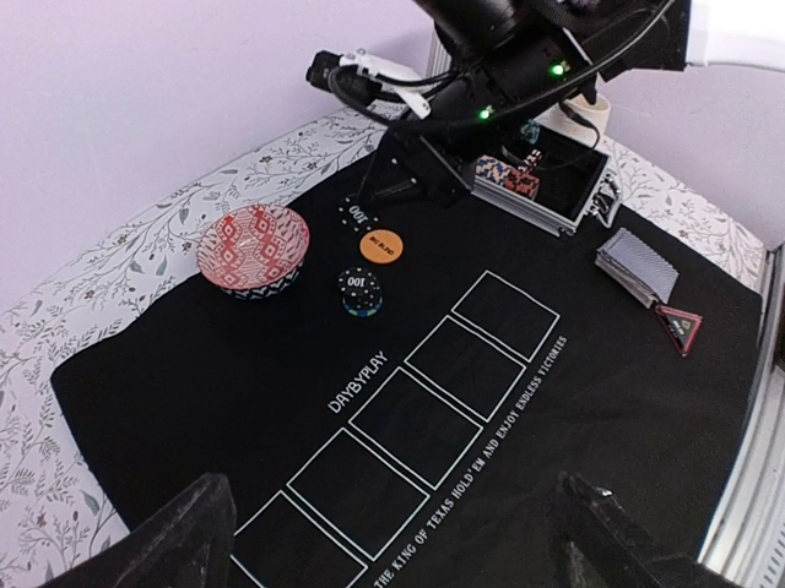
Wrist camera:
Horizontally, the orange BIG BLIND button at (380, 245) is offset from the gripper to the left.
To bring the tool in line with the patterned bowl at (252, 251), nudge it left.
The fingertips would come level with the patterned bowl at (252, 251) after a forward move of 36 cm.
